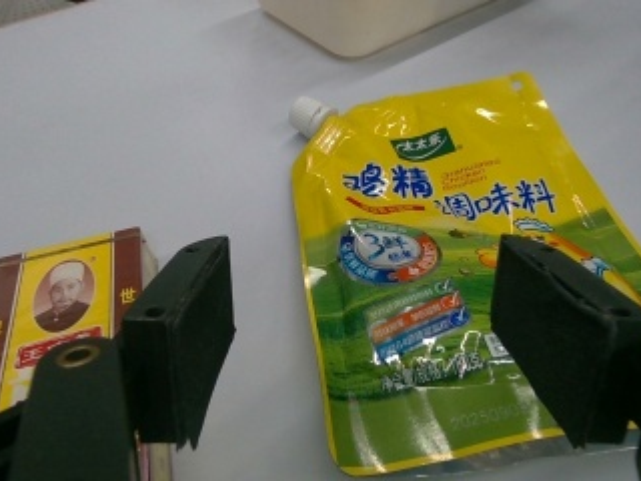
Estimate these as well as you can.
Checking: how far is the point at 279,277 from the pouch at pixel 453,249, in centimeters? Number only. 7.5
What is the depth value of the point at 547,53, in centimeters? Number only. 31.0
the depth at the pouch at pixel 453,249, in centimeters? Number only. 17.4
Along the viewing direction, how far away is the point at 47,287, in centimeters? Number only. 16.6
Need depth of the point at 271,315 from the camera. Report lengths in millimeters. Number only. 182
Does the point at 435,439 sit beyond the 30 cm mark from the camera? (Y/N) N
